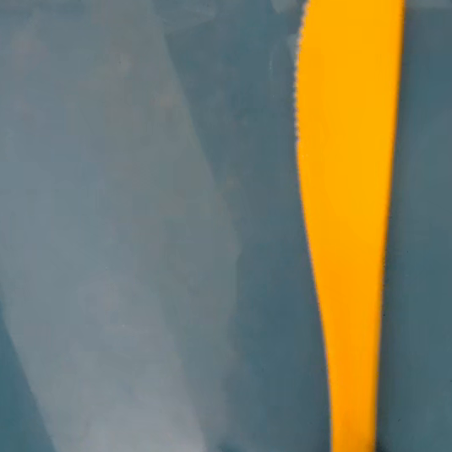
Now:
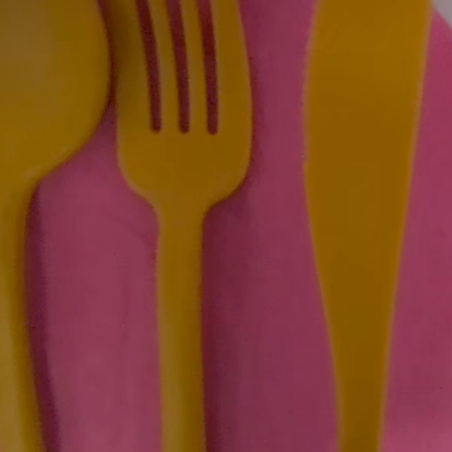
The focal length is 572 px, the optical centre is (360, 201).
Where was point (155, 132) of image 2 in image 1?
out of view
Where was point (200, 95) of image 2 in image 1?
out of view
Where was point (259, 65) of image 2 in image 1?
out of view
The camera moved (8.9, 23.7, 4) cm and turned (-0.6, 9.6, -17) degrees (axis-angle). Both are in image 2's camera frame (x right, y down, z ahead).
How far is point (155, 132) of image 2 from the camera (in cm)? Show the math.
Same point in image 1: out of view, so can't triangulate
Depth ≈ 9.7 cm
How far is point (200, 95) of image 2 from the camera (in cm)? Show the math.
Same point in image 1: out of view, so can't triangulate
Depth ≈ 9.6 cm
